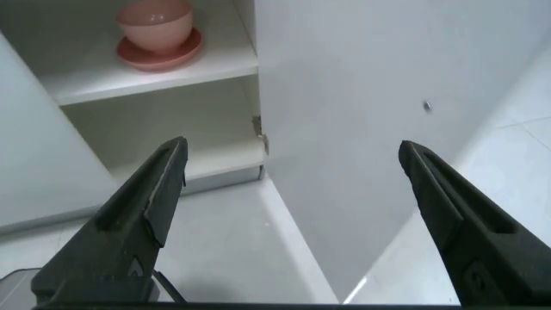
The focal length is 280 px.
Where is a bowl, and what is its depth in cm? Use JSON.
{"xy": [144, 15], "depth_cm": 56.4}
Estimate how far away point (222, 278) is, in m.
0.682
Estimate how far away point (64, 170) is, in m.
0.575
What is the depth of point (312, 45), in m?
0.342
